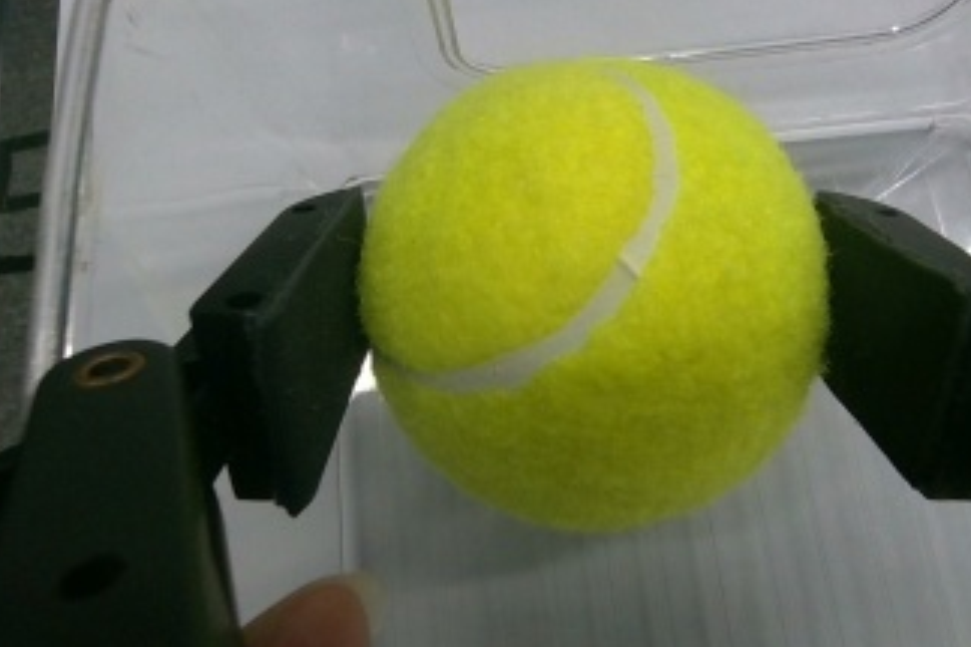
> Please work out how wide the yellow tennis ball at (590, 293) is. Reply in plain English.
The estimated width of the yellow tennis ball at (590, 293) is 2.7 inches.
